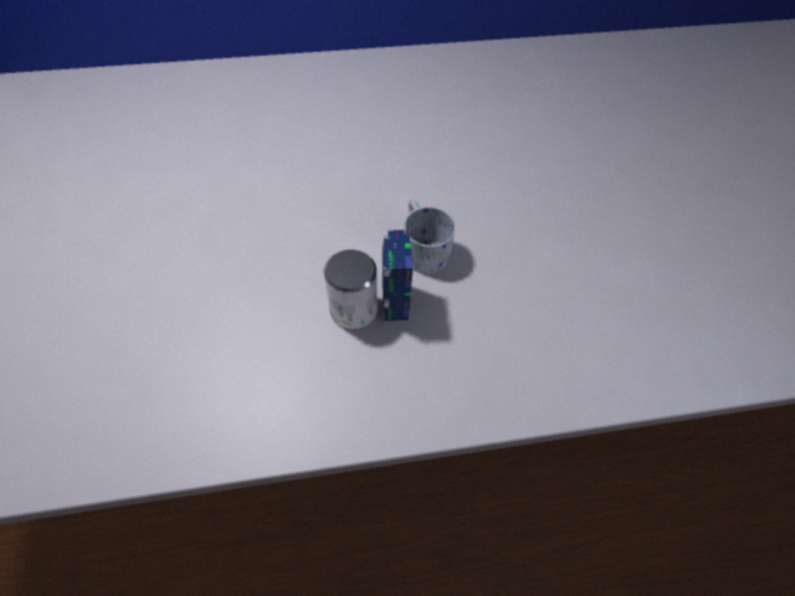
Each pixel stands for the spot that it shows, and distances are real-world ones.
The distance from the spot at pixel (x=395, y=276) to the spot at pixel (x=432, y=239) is 0.206 m.
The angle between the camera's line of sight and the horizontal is 58°.
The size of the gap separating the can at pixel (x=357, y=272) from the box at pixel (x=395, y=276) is 0.009 m.
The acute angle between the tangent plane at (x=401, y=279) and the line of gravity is 0°.
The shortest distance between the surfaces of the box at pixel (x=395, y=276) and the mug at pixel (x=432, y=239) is 0.027 m.
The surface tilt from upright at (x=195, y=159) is 90°.
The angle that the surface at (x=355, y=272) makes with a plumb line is 90°.
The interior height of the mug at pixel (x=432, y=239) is 0.074 m.
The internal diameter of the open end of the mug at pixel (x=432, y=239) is 0.075 m.
